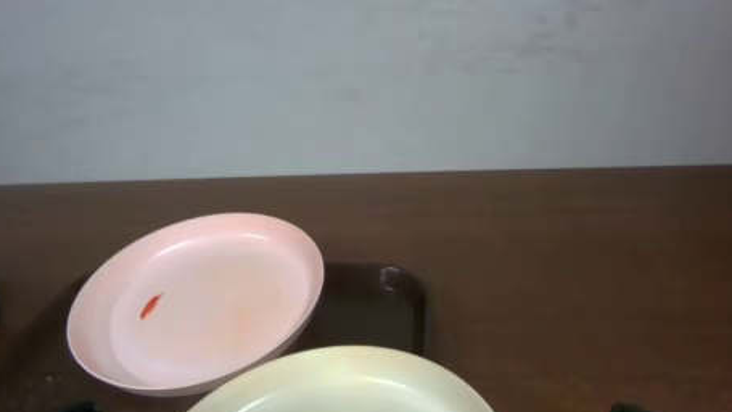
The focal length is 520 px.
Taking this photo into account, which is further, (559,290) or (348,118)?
(348,118)

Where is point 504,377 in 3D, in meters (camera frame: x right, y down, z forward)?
(0.088, 0.109, 0.328)

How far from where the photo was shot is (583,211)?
53.0 centimetres

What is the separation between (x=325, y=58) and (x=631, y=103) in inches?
13.81

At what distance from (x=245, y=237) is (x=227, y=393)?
6.97 inches

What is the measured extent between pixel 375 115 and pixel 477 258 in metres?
0.246

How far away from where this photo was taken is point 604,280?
0.420 metres

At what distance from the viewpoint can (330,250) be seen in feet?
1.590

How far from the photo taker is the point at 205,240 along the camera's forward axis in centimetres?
46.1

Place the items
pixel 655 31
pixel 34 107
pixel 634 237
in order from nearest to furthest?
pixel 634 237
pixel 655 31
pixel 34 107

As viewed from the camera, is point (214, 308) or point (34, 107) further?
point (34, 107)

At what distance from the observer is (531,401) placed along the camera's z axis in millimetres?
309

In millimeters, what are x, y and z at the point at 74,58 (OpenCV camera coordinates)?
(-352, -178, 627)

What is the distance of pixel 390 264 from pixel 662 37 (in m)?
0.400

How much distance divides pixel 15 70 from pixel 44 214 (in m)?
0.195

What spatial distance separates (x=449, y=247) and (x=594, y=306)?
0.444 feet

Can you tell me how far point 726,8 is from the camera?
55.7cm

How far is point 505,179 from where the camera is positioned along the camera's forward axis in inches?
24.03

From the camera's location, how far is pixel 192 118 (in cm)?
64.7

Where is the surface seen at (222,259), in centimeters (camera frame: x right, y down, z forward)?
(-12.4, 4.7, 44.8)

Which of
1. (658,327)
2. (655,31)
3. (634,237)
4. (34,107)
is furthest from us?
(34,107)

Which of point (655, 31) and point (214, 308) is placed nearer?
point (214, 308)

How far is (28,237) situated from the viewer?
1.776 feet
